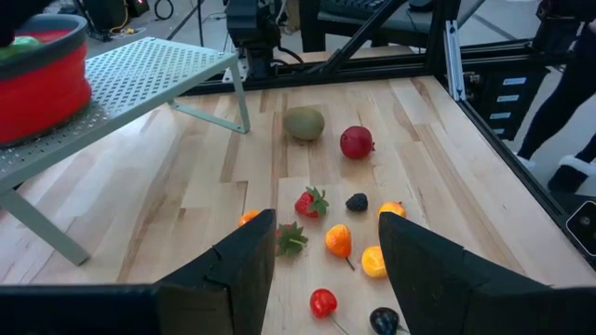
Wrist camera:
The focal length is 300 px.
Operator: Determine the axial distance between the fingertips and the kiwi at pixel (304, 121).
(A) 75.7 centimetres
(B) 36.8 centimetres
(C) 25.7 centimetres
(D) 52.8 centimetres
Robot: B
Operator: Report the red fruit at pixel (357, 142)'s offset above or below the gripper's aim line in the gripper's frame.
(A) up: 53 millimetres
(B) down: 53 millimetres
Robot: B
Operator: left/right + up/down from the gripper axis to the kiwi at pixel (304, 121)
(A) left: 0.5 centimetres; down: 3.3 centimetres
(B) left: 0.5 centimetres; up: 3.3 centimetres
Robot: A
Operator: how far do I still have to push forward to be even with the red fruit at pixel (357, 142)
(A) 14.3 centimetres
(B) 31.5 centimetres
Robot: B
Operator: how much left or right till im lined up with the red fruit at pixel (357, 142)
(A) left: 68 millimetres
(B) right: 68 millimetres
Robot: B
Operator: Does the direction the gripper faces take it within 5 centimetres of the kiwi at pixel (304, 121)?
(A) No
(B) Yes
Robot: B
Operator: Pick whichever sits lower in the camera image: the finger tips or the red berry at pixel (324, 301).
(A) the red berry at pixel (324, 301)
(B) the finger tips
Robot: A
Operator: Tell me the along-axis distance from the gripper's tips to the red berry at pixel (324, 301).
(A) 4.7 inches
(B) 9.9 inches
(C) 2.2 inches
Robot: A
